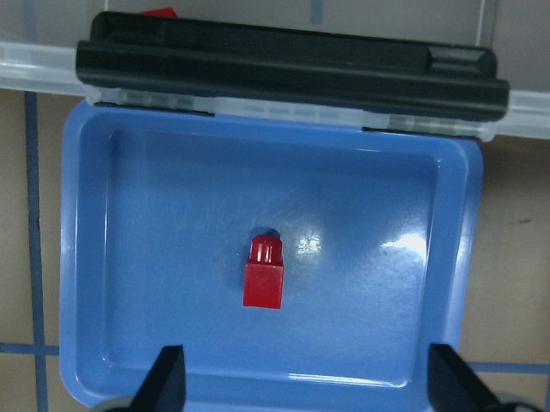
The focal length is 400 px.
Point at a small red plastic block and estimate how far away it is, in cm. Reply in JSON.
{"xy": [262, 282], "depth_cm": 31.8}
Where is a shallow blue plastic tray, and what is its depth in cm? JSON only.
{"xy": [378, 344], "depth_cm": 36.1}
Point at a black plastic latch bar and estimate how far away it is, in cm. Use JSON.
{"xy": [284, 63], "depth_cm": 16.6}
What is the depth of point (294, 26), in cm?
32.3
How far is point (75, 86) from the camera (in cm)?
17.3
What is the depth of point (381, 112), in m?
0.170
